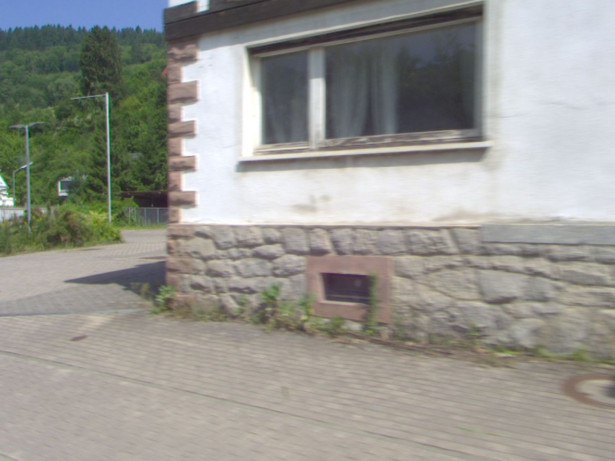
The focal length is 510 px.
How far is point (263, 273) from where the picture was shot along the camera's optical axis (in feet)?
20.8

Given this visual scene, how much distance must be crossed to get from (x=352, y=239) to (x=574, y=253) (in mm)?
2259

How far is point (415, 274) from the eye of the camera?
5.29 metres

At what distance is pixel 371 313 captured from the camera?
5.56 metres

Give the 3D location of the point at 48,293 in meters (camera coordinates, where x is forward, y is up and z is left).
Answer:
(10.01, -1.15, 4.88)

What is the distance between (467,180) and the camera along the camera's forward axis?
508 cm

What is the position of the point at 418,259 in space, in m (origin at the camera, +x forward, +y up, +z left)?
(5.29, -0.29, -1.17)

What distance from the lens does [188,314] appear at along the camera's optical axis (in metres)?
6.73

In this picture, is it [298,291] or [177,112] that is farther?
[177,112]

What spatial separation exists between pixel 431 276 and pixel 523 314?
0.96m

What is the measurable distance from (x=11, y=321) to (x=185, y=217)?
2931 mm

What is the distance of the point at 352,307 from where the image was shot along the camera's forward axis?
5700 mm

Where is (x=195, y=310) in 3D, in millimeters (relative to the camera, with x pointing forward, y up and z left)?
(6850, -1018, 1468)

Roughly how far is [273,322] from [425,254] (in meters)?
2.05

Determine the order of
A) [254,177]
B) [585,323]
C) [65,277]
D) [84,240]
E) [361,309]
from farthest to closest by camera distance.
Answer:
[84,240]
[65,277]
[254,177]
[361,309]
[585,323]

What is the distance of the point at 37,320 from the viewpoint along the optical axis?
7.44m

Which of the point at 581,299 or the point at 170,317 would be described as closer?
the point at 581,299

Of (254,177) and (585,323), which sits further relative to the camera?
(254,177)

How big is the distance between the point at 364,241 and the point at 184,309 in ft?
8.83

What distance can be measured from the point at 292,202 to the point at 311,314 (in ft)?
4.31

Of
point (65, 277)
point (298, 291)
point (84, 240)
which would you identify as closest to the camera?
point (298, 291)

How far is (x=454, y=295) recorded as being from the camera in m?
5.10

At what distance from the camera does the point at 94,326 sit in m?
6.90
